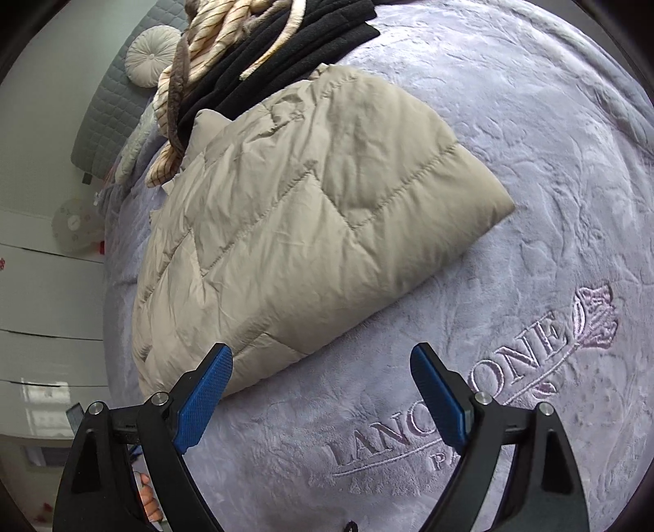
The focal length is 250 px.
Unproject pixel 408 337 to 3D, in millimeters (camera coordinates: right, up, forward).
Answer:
(61, -42, 168)

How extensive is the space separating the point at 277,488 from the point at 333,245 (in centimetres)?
28.2

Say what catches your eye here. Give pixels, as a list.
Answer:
- lilac blanket (531, 172)
- round cushion (152, 55)
- grey quilted headboard (110, 107)

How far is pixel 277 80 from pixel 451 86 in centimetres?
23.8

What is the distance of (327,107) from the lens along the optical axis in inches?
6.29

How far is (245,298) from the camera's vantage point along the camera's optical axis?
0.158 meters

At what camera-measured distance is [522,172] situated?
132 mm

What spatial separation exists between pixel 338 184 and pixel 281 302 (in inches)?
3.07

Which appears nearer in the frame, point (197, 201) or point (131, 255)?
point (197, 201)

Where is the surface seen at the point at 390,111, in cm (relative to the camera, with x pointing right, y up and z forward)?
(4.4, 10.7, 13.2)

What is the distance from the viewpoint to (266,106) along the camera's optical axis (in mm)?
211

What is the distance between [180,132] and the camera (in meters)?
0.334

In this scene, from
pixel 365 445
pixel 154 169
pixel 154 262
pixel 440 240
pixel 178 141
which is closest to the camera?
pixel 440 240

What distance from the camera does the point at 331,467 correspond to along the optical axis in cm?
18.5

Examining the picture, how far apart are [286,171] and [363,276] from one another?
0.089 meters

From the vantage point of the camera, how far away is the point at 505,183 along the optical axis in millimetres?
140

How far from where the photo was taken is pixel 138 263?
1.805 ft

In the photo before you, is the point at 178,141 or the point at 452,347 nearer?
the point at 452,347
